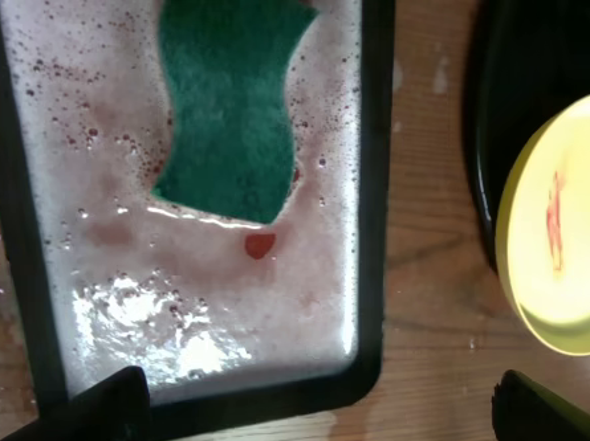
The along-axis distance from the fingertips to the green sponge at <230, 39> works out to 0.154 m.
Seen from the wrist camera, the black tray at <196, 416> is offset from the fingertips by 0.075 m to the left.
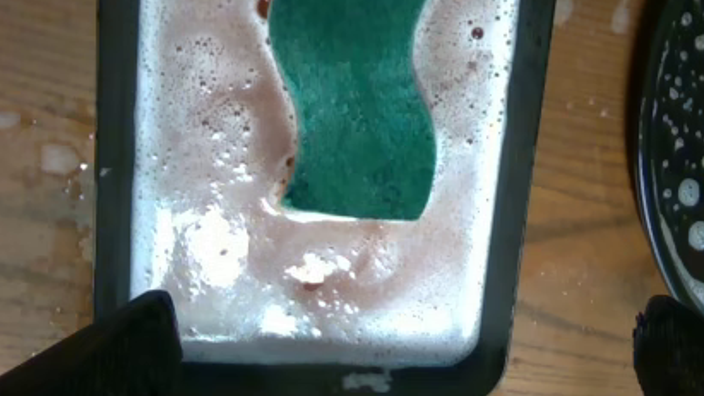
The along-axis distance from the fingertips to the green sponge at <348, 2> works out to 0.168 m.
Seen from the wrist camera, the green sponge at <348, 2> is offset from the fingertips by 0.026 m to the left.
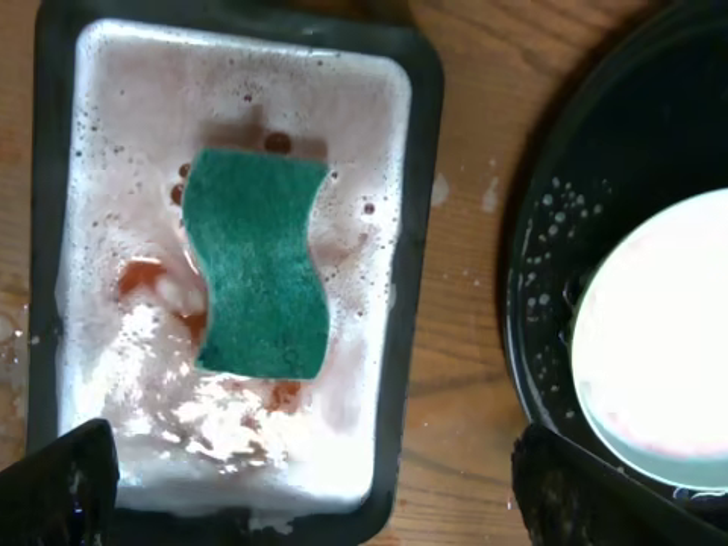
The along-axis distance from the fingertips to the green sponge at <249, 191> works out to 0.167 m.
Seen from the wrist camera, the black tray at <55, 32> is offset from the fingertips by 0.120 m to the left.
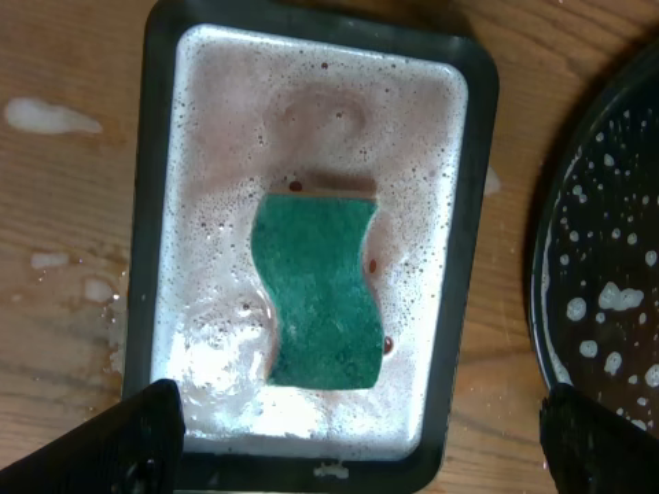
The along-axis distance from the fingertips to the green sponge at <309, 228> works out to 0.161 m.
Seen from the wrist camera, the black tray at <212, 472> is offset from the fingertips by 0.091 m to the left.
